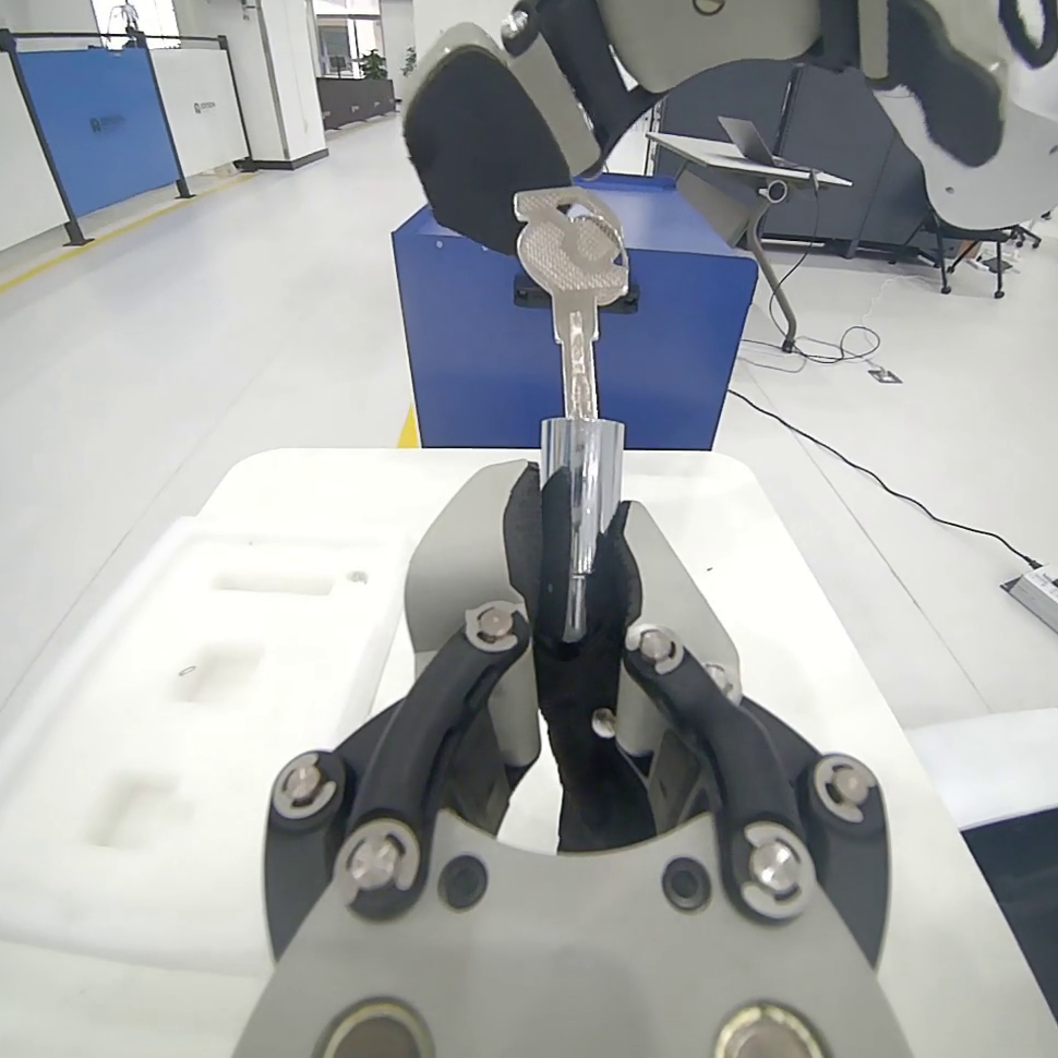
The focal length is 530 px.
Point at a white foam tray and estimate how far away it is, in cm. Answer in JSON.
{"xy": [110, 824], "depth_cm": 26.6}
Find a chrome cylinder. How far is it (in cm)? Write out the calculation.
Position in the image: (585, 447)
Opposite edges: (575, 641), (583, 419)
Size in pixels = sqrt((583 - 575)**2 + (641 - 419)**2) = 222 px
Physical size ~ 4.7 cm
Depth = focal length * physical size / size in pixels = 530 * 4.7 / 222 = 11.2 cm
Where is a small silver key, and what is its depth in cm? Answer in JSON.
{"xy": [575, 255], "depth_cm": 12.6}
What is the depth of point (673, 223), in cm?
73.2
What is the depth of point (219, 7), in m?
3.969
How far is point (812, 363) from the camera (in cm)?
248.8
